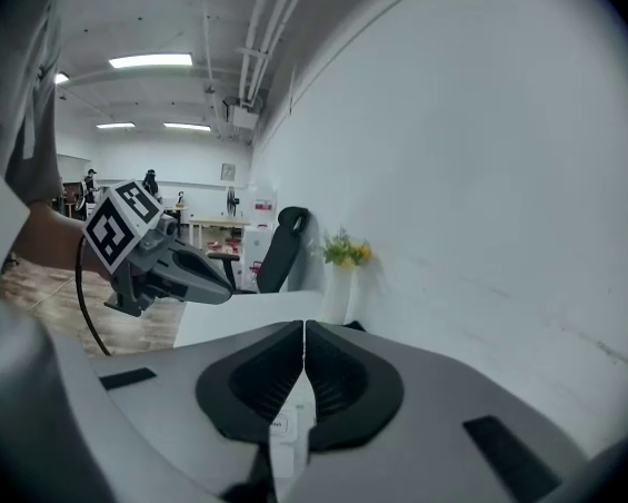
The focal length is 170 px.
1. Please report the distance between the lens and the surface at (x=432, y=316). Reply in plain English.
0.36 metres, roughly.
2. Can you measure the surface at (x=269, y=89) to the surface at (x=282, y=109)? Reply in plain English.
Estimated: 1.64 metres.
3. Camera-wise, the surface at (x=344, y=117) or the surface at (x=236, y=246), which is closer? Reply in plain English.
Looks like the surface at (x=344, y=117).
